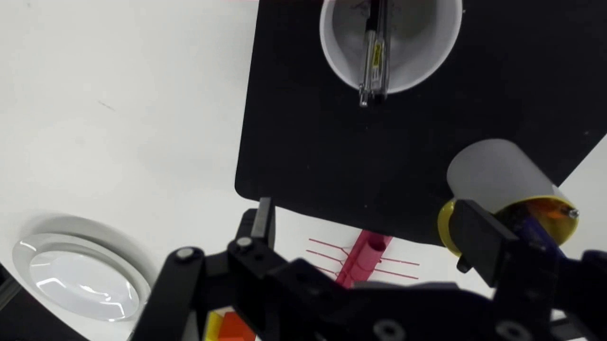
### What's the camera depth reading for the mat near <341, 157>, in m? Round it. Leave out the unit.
0.38

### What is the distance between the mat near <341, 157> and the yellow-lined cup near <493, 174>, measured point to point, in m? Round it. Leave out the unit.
0.16

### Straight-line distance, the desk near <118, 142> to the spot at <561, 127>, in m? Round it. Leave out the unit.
0.50

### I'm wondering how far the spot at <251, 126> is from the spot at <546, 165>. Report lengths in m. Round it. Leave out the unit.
0.33

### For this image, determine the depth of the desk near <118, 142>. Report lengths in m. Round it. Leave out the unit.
0.41

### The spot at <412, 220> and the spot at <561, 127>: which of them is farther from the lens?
spot at <412, 220>

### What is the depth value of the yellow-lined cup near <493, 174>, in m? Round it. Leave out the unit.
0.31

